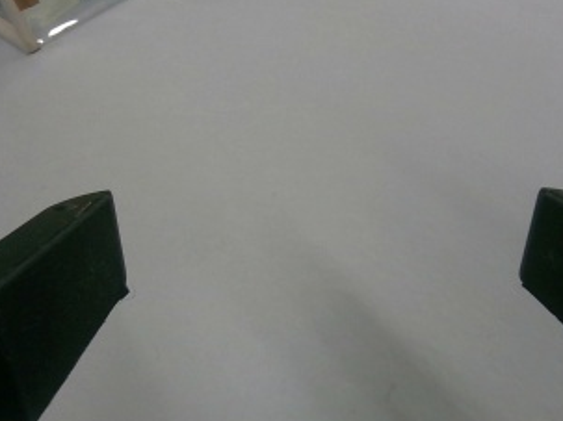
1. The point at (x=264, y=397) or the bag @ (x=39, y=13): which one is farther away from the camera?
bag @ (x=39, y=13)
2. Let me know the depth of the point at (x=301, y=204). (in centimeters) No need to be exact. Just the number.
20
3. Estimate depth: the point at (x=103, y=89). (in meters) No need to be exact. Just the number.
0.27
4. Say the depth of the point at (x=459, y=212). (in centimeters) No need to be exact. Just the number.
18
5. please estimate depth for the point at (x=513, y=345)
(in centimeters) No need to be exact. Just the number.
15
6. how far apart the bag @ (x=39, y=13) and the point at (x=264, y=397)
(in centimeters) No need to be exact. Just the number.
34
